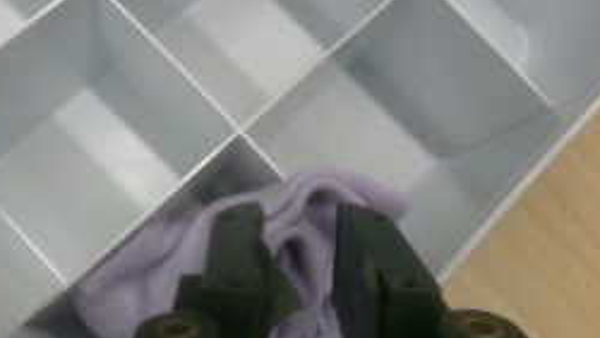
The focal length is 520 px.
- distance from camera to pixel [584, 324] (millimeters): 219
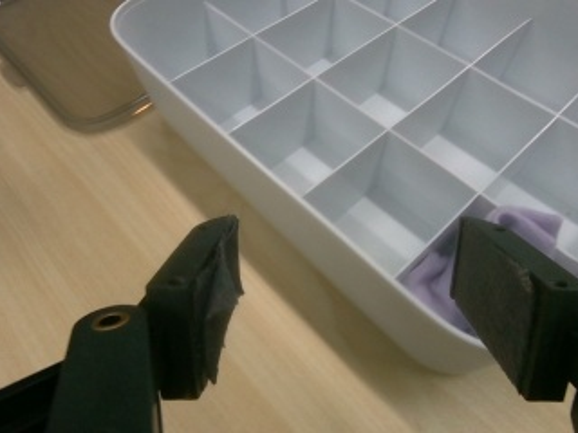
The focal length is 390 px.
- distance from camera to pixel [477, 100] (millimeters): 256
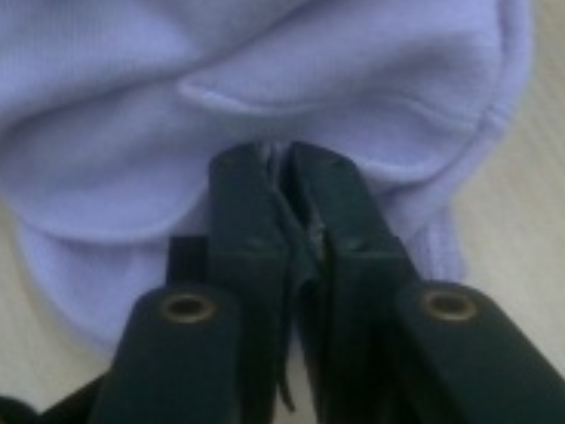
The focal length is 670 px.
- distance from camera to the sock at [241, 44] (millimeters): 83
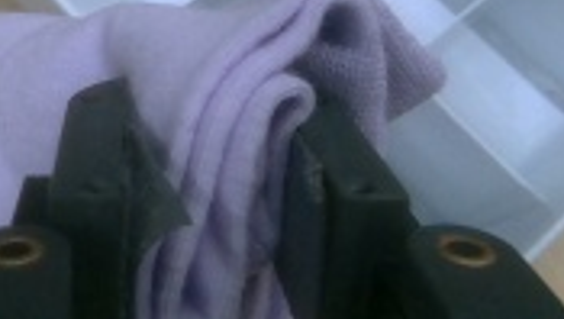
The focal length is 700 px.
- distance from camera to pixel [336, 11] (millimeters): 98
